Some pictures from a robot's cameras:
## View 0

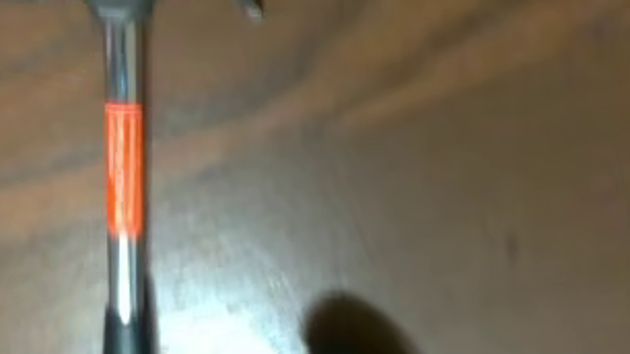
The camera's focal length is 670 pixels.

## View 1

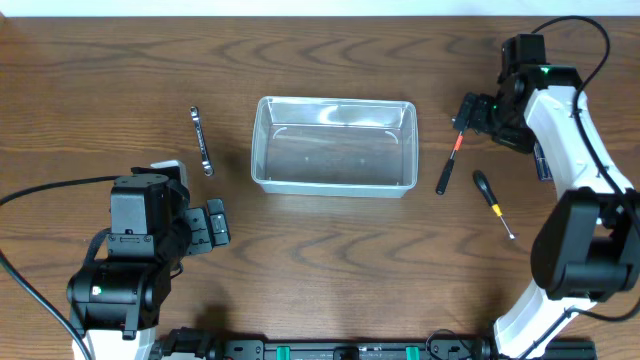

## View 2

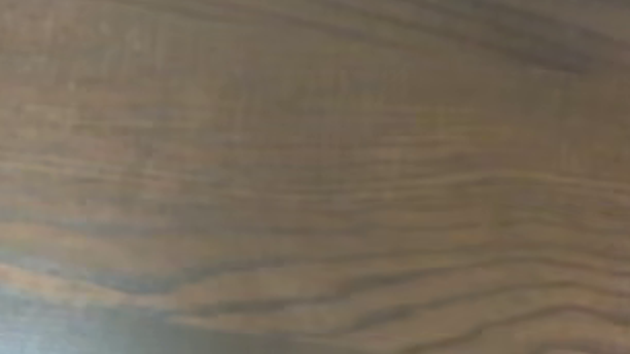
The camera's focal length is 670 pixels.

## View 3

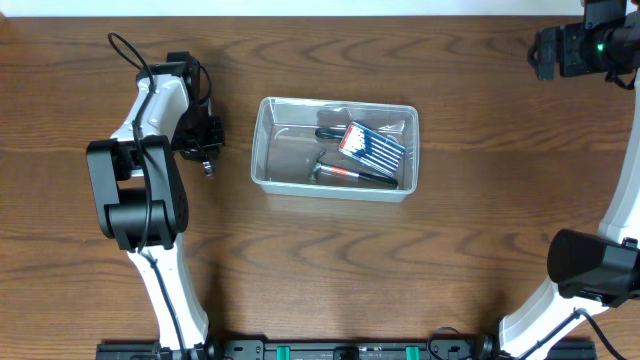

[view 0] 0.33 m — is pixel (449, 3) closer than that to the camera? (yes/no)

Yes.

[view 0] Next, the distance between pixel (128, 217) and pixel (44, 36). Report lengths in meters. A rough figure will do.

0.05 m.

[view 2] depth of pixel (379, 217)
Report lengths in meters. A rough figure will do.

0.42 m.

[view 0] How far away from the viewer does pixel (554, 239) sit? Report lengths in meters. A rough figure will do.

0.19 m.

